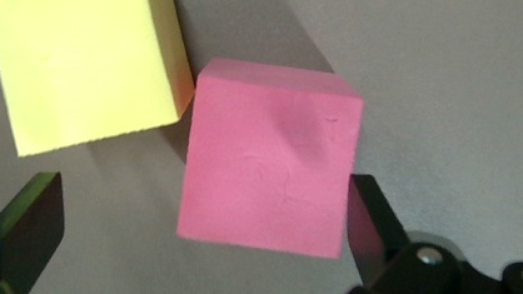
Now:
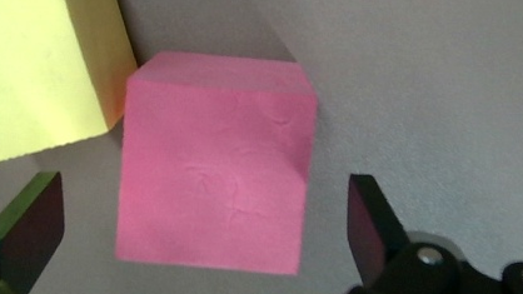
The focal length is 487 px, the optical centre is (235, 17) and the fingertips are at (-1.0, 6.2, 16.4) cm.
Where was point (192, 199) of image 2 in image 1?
[248, 185]
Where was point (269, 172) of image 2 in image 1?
[318, 163]
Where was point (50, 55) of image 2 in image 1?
[132, 52]
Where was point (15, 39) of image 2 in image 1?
[104, 36]
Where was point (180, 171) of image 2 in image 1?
[239, 159]
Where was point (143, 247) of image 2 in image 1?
[203, 226]
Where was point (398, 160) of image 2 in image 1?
[423, 168]
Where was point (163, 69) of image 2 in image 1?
[223, 71]
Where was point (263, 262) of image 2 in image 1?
[309, 245]
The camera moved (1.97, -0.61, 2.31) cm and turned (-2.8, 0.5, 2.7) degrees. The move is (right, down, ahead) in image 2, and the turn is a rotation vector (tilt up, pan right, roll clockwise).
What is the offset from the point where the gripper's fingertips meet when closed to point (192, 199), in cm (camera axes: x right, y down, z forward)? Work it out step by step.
In image 1: (248, 185)
Lens distortion: small
Corrected for the turn = (248, 185) rotated by (2.8, -0.5, -2.7) degrees = (251, 158)
Shift in x = 251 − 192 = 59 px
Pixels from centre = 251 − 235 = 16 px
Depth = (focal length × move right − pixels from centre × move ahead) / shift = (487 × 1.97 − 16 × 2.31) / 59 = (959.39 − 36.96) / 59 = 922.43 / 59 = 15.6 cm
Right of the camera = (x − centre x) × depth / focal length = (192 − 235) × 15.6 / 487 = -1.4 cm
Down from the camera = (y − centre y) × depth / focal length = (199 − 17) × 15.6 / 487 = 5.8 cm
From the fingertips = (right, down, depth) − fingertips = (-1.4, 5.8, 15.6) − (-1.0, 6.2, 16.4) = (-0.4, -0.4, -0.8) cm
If I closed now, would that point be between the fingertips? yes
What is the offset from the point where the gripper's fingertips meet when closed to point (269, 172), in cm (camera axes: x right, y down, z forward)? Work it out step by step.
In image 1: (318, 163)
Lens distortion: small
Corrected for the turn = (318, 163) rotated by (2.8, -0.5, -2.7) degrees = (319, 133)
Shift in x = 319 − 269 = 50 px
Pixels from centre = 319 − 235 = 84 px
Depth = (focal length × move right − pixels from centre × move ahead) / shift = (487 × 1.97 − 84 × 2.31) / 50 = (959.39 − 194.04) / 50 = 765.35 / 50 = 15.3 cm
Right of the camera = (x − centre x) × depth / focal length = (269 − 235) × 15.3 / 487 = 1.1 cm
Down from the camera = (y − centre y) × depth / focal length = (172 − 17) × 15.3 / 487 = 4.9 cm
From the fingertips = (right, down, depth) − fingertips = (1.1, 4.9, 15.3) − (-1.0, 6.2, 16.4) = (2.1, -1.3, -1.1) cm
If I closed now, would that point be between the fingertips? maybe
